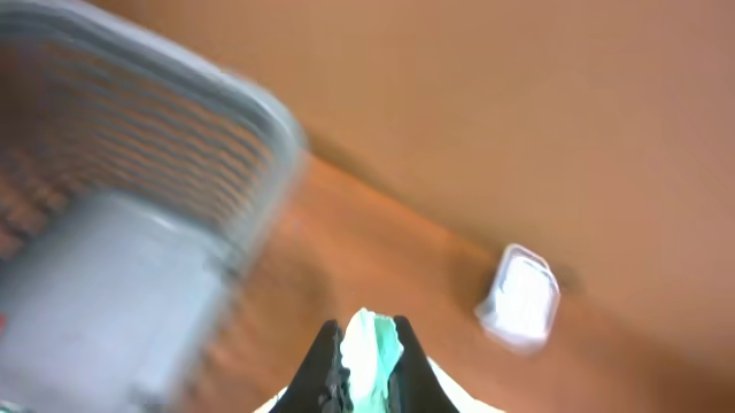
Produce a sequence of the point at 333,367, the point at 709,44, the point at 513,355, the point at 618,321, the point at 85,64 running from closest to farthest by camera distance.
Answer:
the point at 333,367 < the point at 85,64 < the point at 709,44 < the point at 513,355 < the point at 618,321

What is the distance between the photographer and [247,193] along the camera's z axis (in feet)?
1.323

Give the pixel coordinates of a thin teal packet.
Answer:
(373, 366)

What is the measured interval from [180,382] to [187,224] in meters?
0.196

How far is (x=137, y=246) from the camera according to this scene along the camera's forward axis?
1.536 feet

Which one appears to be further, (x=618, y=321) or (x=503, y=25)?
(x=618, y=321)

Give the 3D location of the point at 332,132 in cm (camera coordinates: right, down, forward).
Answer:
(-6.1, -12.9, 64.0)

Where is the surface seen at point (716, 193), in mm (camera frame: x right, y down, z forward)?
(469, -19, 497)

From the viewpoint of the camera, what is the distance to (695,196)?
0.510 metres

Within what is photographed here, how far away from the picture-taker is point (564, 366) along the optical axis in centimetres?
63.6

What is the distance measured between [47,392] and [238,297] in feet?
0.687

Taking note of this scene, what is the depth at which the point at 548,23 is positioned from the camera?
1.343 feet

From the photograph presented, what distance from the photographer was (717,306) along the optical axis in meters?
0.653

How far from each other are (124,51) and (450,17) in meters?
0.345

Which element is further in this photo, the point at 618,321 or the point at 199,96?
the point at 618,321

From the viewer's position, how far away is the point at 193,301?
456mm

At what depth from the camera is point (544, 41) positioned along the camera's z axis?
425 millimetres

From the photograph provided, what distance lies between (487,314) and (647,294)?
33.5 cm
